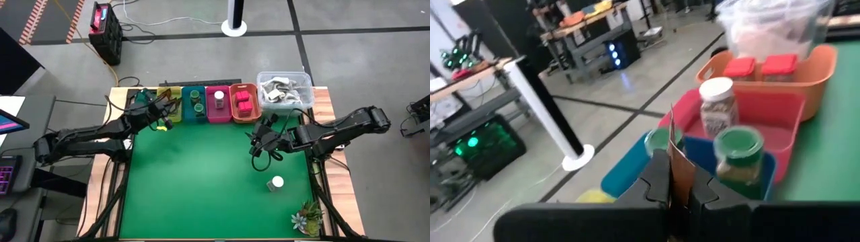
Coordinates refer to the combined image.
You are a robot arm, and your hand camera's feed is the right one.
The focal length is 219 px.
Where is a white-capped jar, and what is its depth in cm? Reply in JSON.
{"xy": [717, 106], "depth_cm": 30.7}
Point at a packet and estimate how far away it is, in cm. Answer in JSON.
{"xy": [680, 176], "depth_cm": 7.8}
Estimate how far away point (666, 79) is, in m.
2.807
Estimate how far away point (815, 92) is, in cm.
30.3
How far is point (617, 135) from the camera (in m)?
2.073
